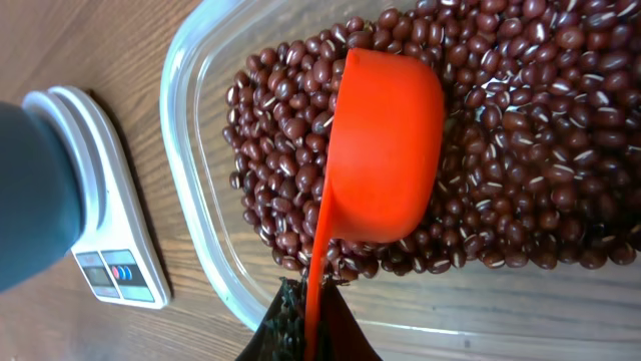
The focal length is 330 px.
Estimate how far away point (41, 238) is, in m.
0.244
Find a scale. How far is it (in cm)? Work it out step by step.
Position in the image: (114, 254)
Opposite edges: (58, 86), (132, 305)
Size in the image = √((132 − 58)² + (305 − 86)²) = 231 px
True size ≈ 21.6 cm
Distance from the camera = focal length × true size / size in the image = 330 × 21.6 / 231 = 30.9 cm
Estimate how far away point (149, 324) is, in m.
0.342
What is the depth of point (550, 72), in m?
0.094
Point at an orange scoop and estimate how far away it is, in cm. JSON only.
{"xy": [391, 111], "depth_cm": 9.1}
